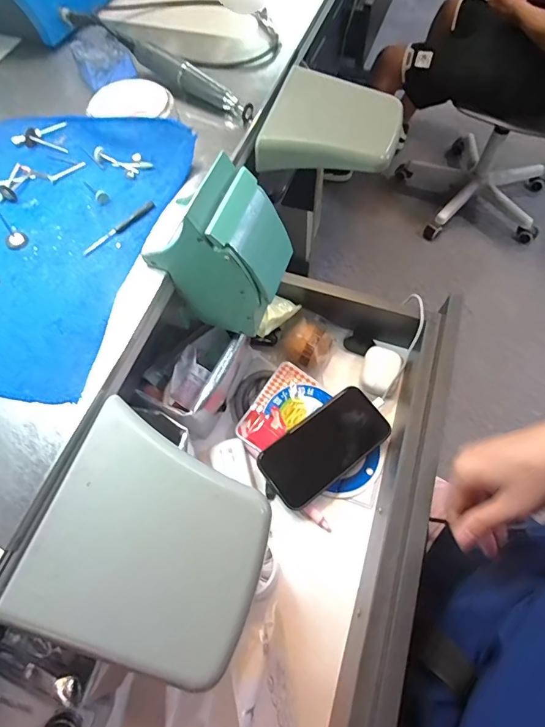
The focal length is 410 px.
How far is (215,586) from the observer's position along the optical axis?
27.8 cm

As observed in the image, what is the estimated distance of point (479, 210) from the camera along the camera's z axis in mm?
1597

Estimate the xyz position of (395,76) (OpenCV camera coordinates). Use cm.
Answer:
(38.7, -89.8, 127.9)

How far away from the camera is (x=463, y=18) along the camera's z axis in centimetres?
133.8

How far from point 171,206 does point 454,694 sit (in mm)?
469

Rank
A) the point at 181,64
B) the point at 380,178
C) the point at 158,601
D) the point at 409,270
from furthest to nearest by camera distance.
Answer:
the point at 380,178, the point at 409,270, the point at 181,64, the point at 158,601

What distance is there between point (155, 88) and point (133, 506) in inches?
17.37

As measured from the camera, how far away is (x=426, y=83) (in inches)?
49.83

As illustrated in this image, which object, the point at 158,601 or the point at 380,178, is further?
the point at 380,178

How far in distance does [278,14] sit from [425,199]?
1.02 meters

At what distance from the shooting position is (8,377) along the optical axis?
1.036 ft

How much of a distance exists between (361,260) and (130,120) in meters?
1.20

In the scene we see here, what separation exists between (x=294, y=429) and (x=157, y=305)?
207 mm

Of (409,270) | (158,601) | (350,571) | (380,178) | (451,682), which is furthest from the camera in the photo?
(380,178)

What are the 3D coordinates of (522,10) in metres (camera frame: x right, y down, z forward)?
(0.648, -0.917, 1.059)

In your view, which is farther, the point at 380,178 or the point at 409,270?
the point at 380,178

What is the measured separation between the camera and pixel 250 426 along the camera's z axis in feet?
1.55

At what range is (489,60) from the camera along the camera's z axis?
1224 millimetres

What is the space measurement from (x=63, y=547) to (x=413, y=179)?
1.84 m

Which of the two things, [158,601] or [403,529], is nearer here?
[158,601]

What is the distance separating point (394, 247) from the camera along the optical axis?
1539 millimetres

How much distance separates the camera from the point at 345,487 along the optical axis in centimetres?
45.7

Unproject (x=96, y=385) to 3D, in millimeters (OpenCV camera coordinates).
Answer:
(-135, 17, 313)
